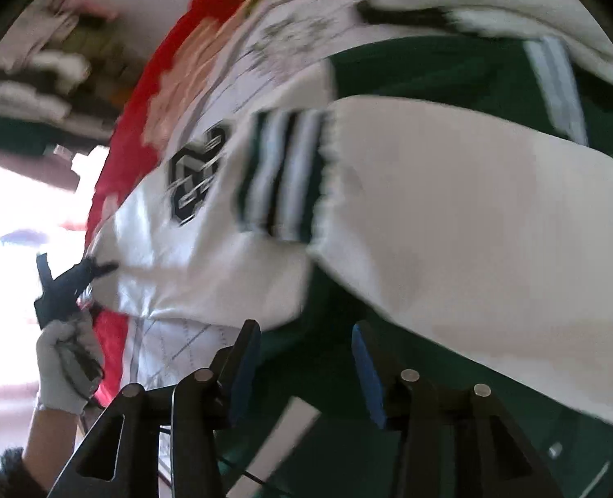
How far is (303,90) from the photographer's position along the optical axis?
14.1cm

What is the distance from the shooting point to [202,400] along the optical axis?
0.060m

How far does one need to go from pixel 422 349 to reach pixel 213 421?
0.318ft

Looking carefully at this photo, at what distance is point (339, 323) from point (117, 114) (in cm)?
135.8

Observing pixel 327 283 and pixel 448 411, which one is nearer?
pixel 448 411

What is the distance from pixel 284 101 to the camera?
0.143m

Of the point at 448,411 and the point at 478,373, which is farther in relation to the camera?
the point at 478,373

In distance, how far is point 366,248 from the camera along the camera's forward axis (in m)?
0.117

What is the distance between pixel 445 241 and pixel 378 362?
64 mm

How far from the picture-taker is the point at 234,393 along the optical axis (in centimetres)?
6.9

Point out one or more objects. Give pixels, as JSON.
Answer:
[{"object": "white label strip", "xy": [283, 442]}]

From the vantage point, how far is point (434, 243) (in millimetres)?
107

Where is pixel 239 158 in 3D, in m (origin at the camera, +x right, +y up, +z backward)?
(-0.044, 0.060, -0.153)

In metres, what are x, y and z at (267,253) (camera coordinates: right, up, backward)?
(-0.023, -0.003, -0.148)

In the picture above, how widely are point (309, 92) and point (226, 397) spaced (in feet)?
0.550

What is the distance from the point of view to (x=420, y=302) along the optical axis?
106 mm

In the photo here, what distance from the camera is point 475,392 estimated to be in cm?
6.1

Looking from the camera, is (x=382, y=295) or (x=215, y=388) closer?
(x=215, y=388)
